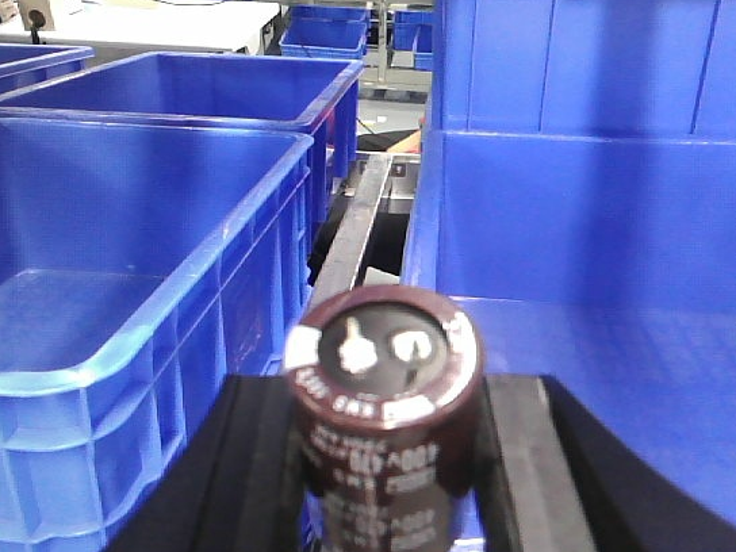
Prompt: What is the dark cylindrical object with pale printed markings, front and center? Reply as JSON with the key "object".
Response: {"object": "cylindrical capacitor"}

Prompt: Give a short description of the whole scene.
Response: The gripper is holding a dark, round-ended part with pale printing in front of several blue plastic bins. A metal rail runs between the bins on the left and right. Farther back there is a white surface and more blue containers on a rack.

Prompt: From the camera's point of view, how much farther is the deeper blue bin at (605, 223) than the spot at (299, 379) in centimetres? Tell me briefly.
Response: Estimated 49.3 centimetres.

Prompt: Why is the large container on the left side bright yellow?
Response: The large container on the left is blue, not yellow.

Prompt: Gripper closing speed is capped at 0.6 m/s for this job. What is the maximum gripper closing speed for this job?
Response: The gripper closing speed is capped at 0.6 m/s.

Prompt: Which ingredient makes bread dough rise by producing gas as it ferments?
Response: Yeast

